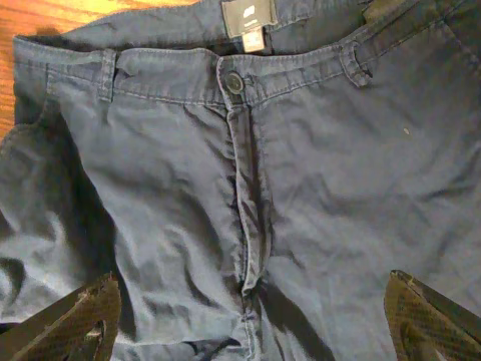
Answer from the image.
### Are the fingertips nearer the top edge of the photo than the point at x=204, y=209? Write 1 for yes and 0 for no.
0.

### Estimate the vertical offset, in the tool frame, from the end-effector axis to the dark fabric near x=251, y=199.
Down by 5.0 cm.

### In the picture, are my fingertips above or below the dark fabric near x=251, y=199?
Below.

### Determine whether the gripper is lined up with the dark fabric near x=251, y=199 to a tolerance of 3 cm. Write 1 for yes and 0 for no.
0

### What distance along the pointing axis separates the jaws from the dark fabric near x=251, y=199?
Around 15.6 cm.

